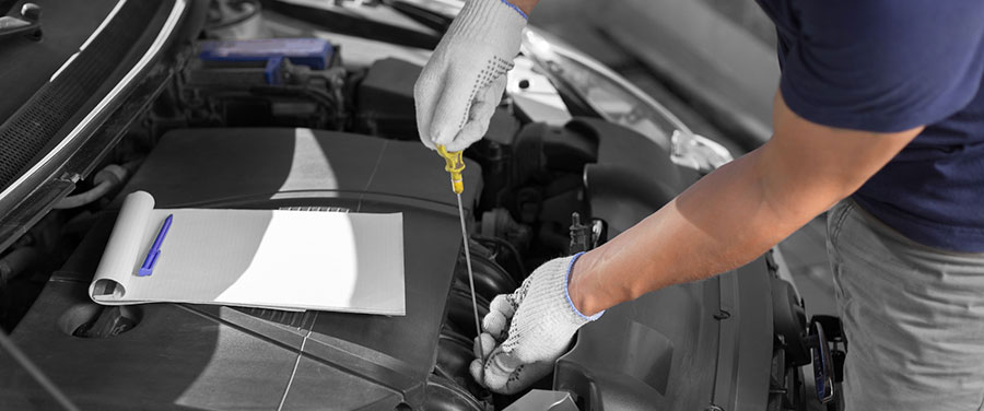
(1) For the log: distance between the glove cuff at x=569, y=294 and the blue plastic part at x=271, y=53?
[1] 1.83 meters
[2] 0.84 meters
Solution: [2] 0.84 meters
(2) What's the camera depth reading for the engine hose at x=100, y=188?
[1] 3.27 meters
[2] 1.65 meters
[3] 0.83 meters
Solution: [2] 1.65 meters
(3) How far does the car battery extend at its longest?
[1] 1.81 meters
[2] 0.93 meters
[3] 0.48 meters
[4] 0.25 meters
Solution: [4] 0.25 meters
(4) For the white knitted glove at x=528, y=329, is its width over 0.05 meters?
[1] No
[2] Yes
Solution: [2] Yes
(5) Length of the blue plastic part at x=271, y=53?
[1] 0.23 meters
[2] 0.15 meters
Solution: [1] 0.23 meters
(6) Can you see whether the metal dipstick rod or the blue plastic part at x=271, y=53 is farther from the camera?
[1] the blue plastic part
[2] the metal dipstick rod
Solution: [1] the blue plastic part
